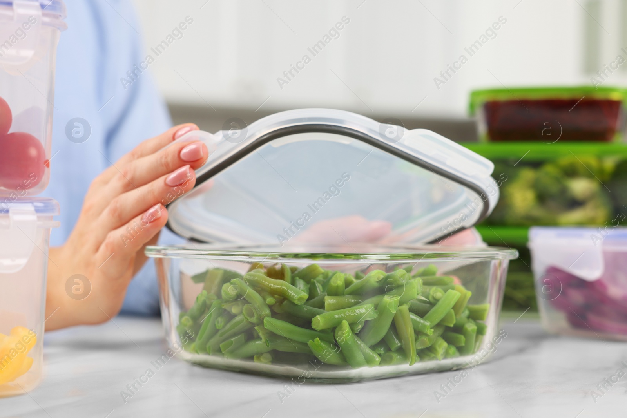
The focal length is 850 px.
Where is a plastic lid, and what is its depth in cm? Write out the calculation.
Location: (331, 181)
Edges: (173, 197), (494, 181)
Apparent size = sqrt((494 - 173)^2 + (197 - 181)^2) = 321 px
Real size ≈ 20.4 cm
Depth = focal length * real size / apparent size = 850 * 20.4 / 321 = 54.0 cm
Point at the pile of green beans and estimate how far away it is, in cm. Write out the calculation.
Location: (332, 316)
Edges: (182, 313), (485, 318)
Apparent size = sqrt((485 - 182)^2 + (318 - 313)^2) = 303 px
Real size ≈ 16.7 cm
Depth = focal length * real size / apparent size = 850 * 16.7 / 303 = 46.8 cm
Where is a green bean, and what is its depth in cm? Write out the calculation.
Location: (294, 331)
Edges: (263, 323), (334, 340)
Apparent size = sqrt((334 - 263)^2 + (340 - 323)^2) = 73 px
Real size ≈ 3.9 cm
Depth = focal length * real size / apparent size = 850 * 3.9 / 73 = 45.4 cm
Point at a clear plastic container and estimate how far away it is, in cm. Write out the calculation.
Location: (344, 266)
Edges: (161, 306), (500, 308)
Apparent size = sqrt((500 - 161)^2 + (308 - 306)^2) = 339 px
Real size ≈ 19.0 cm
Depth = focal length * real size / apparent size = 850 * 19.0 / 339 = 47.6 cm
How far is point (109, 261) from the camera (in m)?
0.565
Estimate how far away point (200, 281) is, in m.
0.498
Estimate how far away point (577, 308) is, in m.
0.653
